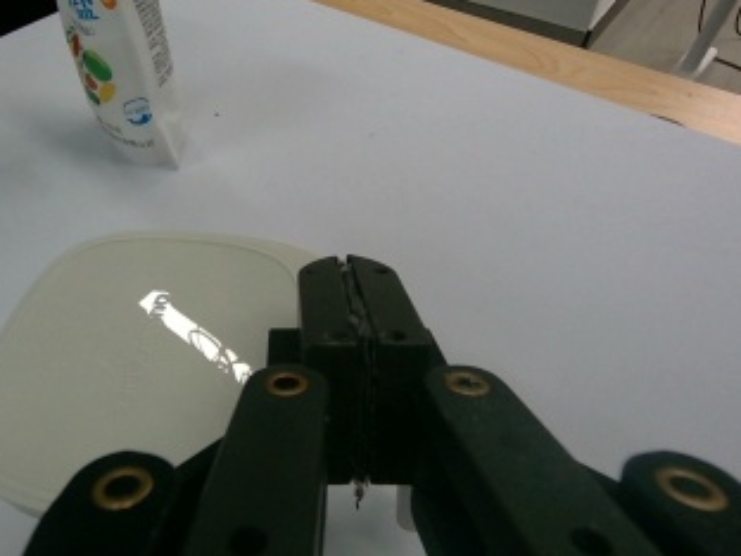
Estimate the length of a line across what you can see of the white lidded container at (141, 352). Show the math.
Actual size ≈ 15.8 cm
Opposite edges: (25, 509), (209, 235)
Size in the image = sqrt((209 - 25)^2 + (509 - 235)^2) = 330 px
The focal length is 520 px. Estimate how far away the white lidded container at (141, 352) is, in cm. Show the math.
Depth = focal length * actual size / size in the image = 520 * 15.8 / 330 = 24.9 cm
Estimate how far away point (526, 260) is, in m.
0.274
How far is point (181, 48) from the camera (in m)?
0.433
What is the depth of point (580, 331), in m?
0.245
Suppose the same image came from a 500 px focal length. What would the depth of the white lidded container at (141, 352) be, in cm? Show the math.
Depth = focal length * actual size / size in the image = 500 * 15.8 / 330 = 23.9 cm
